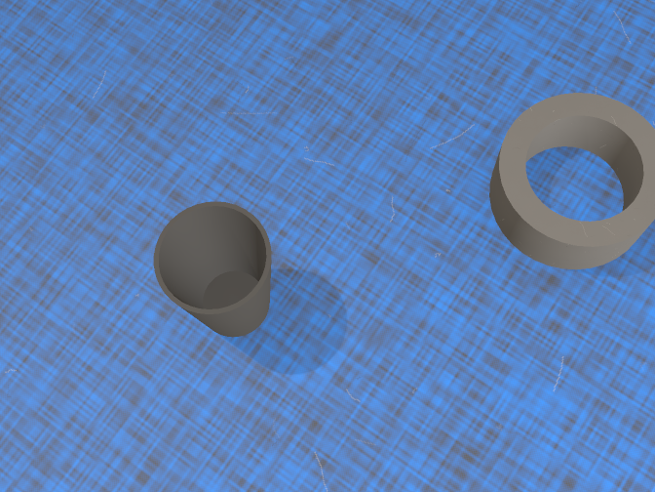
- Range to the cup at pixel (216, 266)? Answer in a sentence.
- The estimated depth of the cup at pixel (216, 266) from the camera is 62.2cm.
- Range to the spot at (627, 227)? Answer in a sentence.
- The estimated depth of the spot at (627, 227) from the camera is 58.9cm.
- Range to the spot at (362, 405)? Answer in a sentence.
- The estimated depth of the spot at (362, 405) from the camera is 60.5cm.
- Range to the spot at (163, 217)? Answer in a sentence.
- The estimated depth of the spot at (163, 217) from the camera is 65.4cm.
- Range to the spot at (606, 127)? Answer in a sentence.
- The estimated depth of the spot at (606, 127) from the camera is 62.1cm.
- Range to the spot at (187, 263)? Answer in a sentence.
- The estimated depth of the spot at (187, 263) from the camera is 58.6cm.
